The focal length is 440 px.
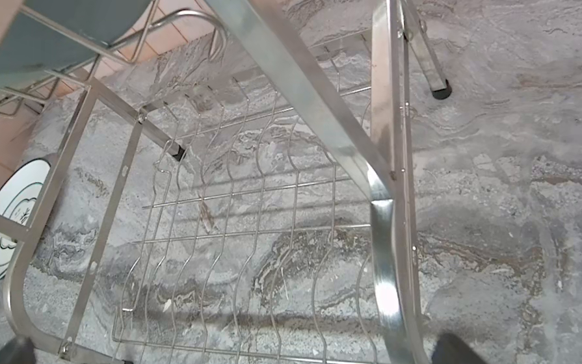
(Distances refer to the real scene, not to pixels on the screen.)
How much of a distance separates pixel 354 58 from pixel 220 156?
18.2cm

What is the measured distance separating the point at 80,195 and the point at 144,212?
0.16 metres

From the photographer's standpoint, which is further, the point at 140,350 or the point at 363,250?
the point at 140,350

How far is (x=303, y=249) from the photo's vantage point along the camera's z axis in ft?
1.32

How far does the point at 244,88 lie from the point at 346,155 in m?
0.37

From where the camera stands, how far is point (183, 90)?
0.59m

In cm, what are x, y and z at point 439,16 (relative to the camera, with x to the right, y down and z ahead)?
(14.3, -15.4, 43.3)

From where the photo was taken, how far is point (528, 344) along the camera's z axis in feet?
0.99

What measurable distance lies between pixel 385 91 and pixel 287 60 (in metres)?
0.11

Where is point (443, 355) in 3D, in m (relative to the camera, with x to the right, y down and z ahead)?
(0.031, 0.033, 0.103)

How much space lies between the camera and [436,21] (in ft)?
1.42

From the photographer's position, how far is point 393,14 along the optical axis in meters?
0.26

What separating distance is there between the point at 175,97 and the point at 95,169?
175mm

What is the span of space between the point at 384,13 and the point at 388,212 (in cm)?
12.0

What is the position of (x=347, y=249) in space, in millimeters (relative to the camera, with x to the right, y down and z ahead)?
(43, 50, 383)

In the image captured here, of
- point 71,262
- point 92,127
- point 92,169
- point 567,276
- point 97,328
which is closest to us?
point 567,276

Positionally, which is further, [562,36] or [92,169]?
[92,169]

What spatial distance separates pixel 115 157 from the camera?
62.5cm

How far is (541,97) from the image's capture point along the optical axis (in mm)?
356

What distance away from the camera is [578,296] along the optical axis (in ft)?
0.98

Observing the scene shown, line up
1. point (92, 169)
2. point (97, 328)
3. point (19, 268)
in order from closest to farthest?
point (19, 268) → point (97, 328) → point (92, 169)

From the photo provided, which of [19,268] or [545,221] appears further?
[19,268]

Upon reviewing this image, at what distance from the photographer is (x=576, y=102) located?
1.125ft
